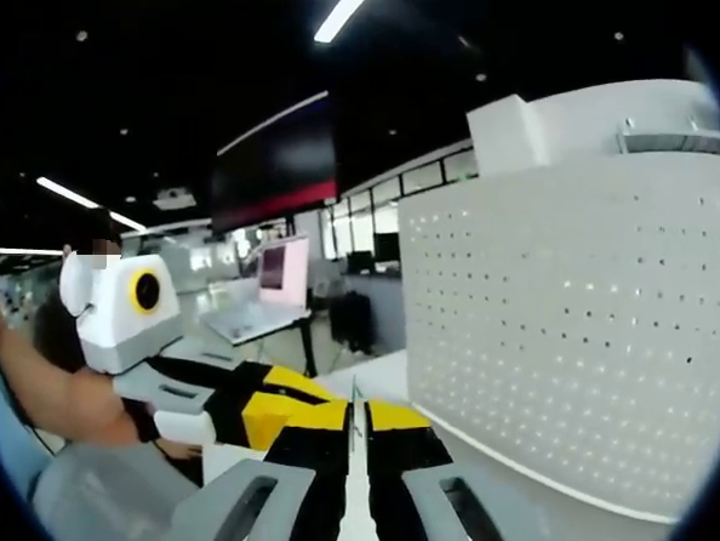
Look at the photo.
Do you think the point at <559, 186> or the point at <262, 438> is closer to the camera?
The point at <262, 438>
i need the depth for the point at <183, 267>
4638 millimeters
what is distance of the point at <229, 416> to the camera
97 millimeters
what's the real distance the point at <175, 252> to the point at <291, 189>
5511 millimeters
